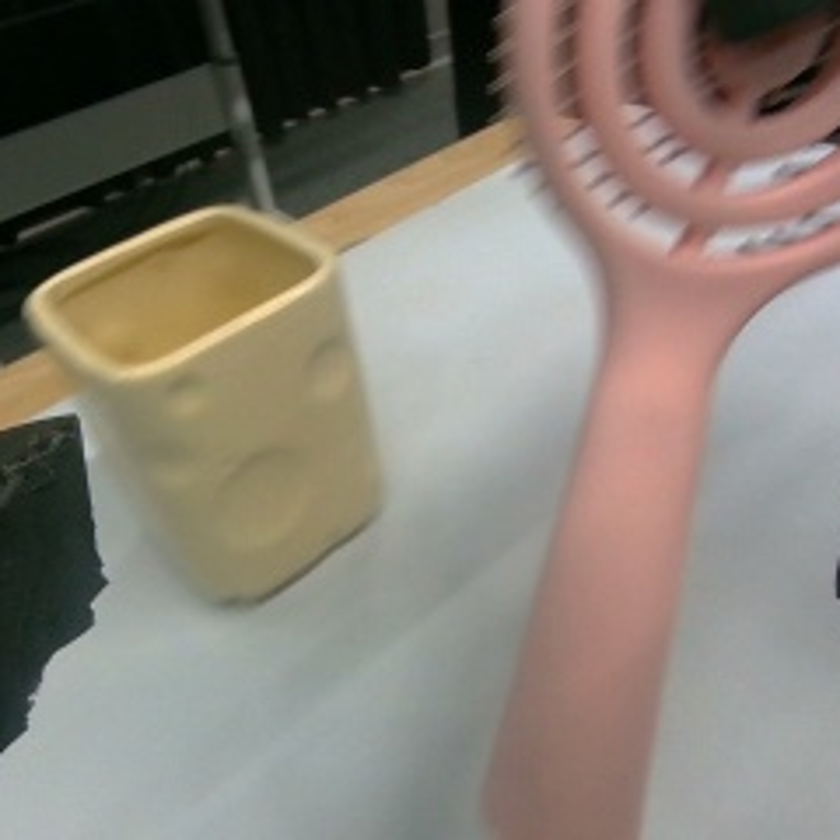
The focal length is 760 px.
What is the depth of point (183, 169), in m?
2.050
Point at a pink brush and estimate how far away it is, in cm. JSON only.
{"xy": [680, 124], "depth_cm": 10.3}
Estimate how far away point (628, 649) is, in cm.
11.2
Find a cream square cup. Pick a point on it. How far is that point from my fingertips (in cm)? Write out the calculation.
Where the fingertips would meet: pixel (460, 471), depth ≈ 11.4 cm
Cream square cup: pixel (197, 365), depth ≈ 20.9 cm
Ahead = object depth - fingertip depth = 20.9 - 11.4 = 9.5 cm
Right of the fingertips ≈ -6.4 cm
Down from the fingertips ≈ -2.3 cm
Total distance = √(ahead² + right² + down²) = √(9.5² + (-6.4)² + (-2.3)²) = 11.7 cm
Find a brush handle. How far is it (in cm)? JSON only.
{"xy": [659, 411], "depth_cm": 11.5}
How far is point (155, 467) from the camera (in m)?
0.225
